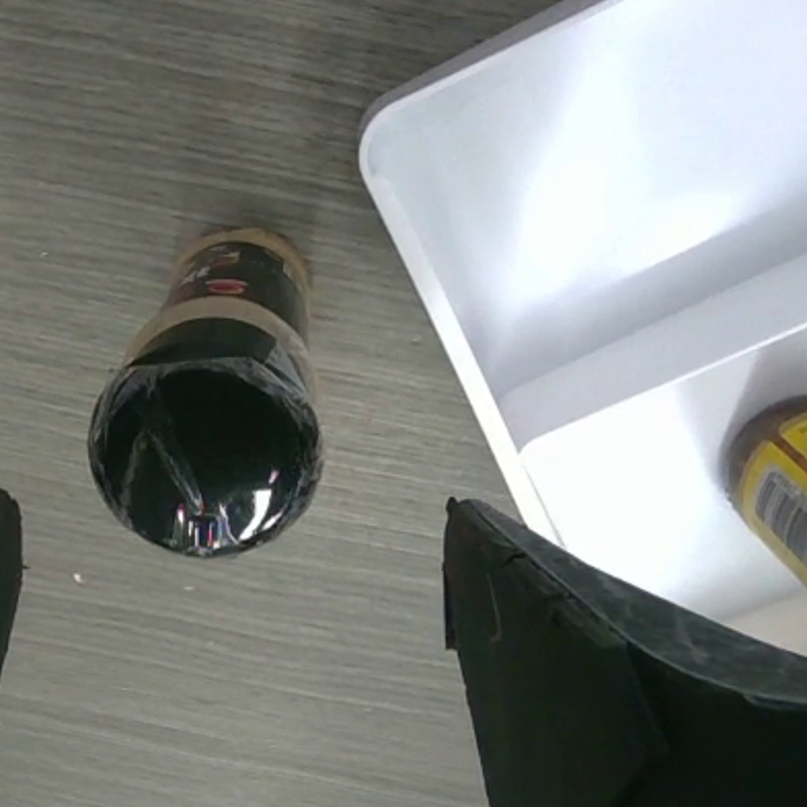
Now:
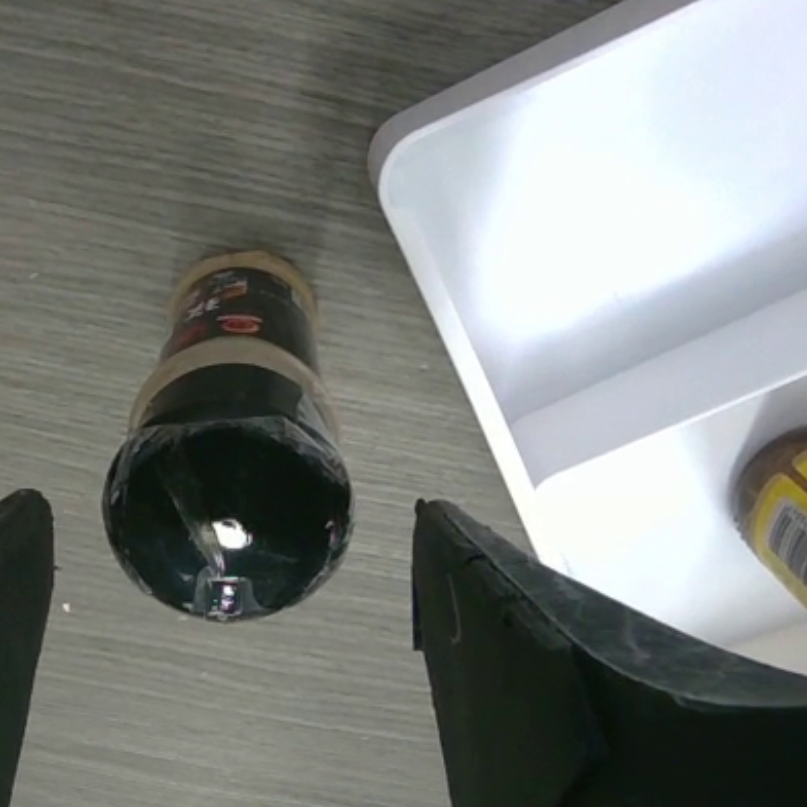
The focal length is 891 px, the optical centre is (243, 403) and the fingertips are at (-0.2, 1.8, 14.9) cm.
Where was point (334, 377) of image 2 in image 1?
[329, 350]
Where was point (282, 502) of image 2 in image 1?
[251, 438]
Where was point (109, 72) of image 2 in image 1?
[112, 59]
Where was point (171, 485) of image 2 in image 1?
[149, 424]
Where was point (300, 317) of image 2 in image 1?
[291, 287]
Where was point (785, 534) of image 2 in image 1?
[770, 499]
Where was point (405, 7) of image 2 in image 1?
out of view
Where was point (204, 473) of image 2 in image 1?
[178, 411]
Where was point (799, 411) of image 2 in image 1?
[790, 381]
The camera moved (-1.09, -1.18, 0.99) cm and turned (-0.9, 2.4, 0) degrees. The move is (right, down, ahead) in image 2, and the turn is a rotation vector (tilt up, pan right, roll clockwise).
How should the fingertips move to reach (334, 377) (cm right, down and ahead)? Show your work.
In image 1: (329, 350)
Lens distortion: small
Corrected for the turn = (329, 350) rotated by (0.9, -2.4, 0) degrees = (292, 336)
Parallax in x = 292 − 334 = -42 px
Pixels from centre = 292 − 243 = 49 px
Depth = (focal length × move right − pixels from centre × move ahead) ÷ parallax = (891 × (-1.09) − 49 × 0.99) ÷ (-42) = (-971.19 − 48.51) ÷ (-42) = -1019.7 ÷ (-42) = 24.3 cm
Right of the camera = (x − centre x) × depth ÷ focal length = (334 − 243) × 24.3 ÷ 891 = 2.5 cm
Down from the camera = (y − centre y) × depth ÷ focal length = (377 − 403) × 24.3 ÷ 891 = -0.7 cm
Offset = (right, down, depth) − fingertips = (2.5, -0.7, 24.3) − (-0.2, 1.8, 14.9) = (2.7, -2.5, 9.4) cm
Is that point where the fingertips would close? no
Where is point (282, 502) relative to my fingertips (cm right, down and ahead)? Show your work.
In image 1: (251, 438)
Lens distortion: small
Corrected for the turn = (251, 438) rotated by (0.9, -2.4, 0) degrees = (214, 424)
Parallax in y = 424 − 502 = -78 px
Pixels from centre = 424 − 403 = 21 px
Depth = (focal length × move down − pixels from centre × move ahead) ÷ parallax = (891 × (-1.18) − 21 × 0.99) ÷ (-78) = (-1051.38 − 20.79) ÷ (-78) = -1072.17 ÷ (-78) = 13.7 cm
Right of the camera = (x − centre x) × depth ÷ focal length = (282 − 243) × 13.7 ÷ 891 = 0.6 cm
Down from the camera = (y − centre y) × depth ÷ focal length = (502 − 403) × 13.7 ÷ 891 = 1.5 cm
Offset = (right, down, depth) − fingertips = (0.6, 1.5, 13.7) − (-0.2, 1.8, 14.9) = (0.8, -0.3, -1.2) cm
Is that point where the fingertips would close? maybe
